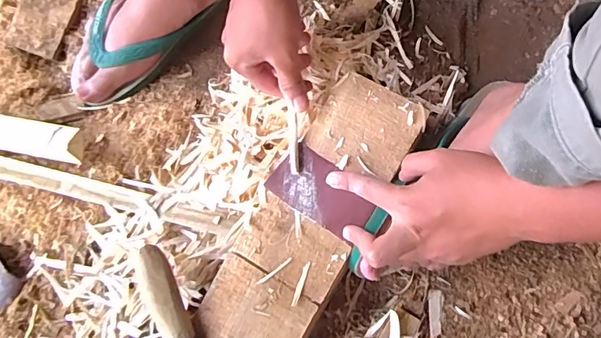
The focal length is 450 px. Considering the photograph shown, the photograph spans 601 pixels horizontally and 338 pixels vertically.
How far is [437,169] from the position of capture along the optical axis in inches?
14.05

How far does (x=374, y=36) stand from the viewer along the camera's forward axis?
0.470 m

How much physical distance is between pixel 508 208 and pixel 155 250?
29.8cm

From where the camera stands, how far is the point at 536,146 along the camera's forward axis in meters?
0.251

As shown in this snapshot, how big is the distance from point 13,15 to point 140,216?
0.319 metres

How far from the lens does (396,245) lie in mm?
362

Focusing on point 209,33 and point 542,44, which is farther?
point 209,33

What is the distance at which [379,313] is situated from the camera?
17.48 inches

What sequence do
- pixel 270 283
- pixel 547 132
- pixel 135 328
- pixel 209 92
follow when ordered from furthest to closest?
pixel 209 92, pixel 135 328, pixel 270 283, pixel 547 132

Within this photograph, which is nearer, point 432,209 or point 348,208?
point 432,209

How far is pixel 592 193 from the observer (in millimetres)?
269

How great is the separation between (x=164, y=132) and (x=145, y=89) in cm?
7.0

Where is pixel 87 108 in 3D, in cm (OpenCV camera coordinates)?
(-23.7, -7.0, 53.8)

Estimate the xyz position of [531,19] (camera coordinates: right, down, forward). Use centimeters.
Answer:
(26.5, -17.1, 48.5)

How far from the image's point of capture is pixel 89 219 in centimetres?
48.0

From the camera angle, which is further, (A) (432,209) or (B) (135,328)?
(B) (135,328)

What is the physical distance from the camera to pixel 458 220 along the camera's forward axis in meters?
0.341

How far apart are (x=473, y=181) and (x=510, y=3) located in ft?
0.919

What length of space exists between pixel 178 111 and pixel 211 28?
0.113 metres

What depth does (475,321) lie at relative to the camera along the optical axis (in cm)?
44.1

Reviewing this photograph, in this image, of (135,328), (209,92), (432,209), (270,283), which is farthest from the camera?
(209,92)

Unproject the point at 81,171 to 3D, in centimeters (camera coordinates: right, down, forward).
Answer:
(-22.2, 0.1, 49.9)
